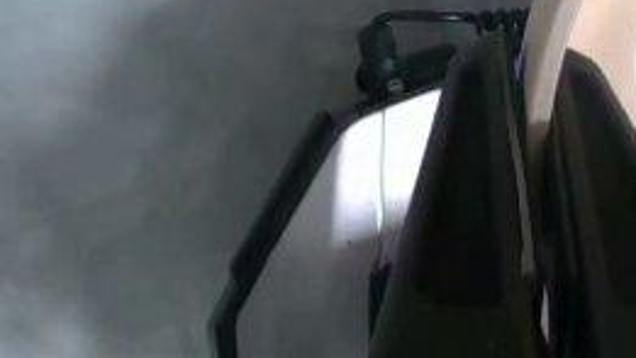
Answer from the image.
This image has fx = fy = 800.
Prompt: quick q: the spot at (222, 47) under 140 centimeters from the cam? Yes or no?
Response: Yes

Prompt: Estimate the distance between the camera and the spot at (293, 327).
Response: 51.8 centimeters

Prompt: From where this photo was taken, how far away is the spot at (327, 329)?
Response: 51.9 centimeters

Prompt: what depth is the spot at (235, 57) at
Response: 67.3 centimeters

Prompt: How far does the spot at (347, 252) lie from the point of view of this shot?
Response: 50.8 centimeters

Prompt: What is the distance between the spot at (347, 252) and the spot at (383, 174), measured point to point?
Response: 5.4 centimeters

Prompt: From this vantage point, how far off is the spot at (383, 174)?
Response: 49.8 centimeters

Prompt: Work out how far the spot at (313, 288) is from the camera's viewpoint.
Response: 51.2 centimeters

